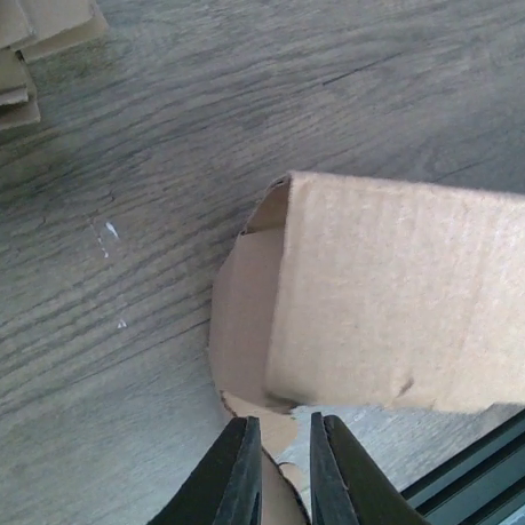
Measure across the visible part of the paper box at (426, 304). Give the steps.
Real span ≈ 4.6 cm
Endpoints: (417, 405), (437, 186)
Span in pixels = √((437 - 417)² + (405 - 186)²) = 220 px
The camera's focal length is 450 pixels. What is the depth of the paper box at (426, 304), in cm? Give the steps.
Depth = focal length × real span / span in pixels = 450 × 4.6 / 220 = 9.4 cm
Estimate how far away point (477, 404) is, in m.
0.100
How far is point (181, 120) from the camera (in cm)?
31.4
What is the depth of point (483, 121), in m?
0.369
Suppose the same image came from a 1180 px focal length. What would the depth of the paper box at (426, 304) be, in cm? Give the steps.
Depth = focal length × real span / span in pixels = 1180 × 4.6 / 220 = 24.7 cm
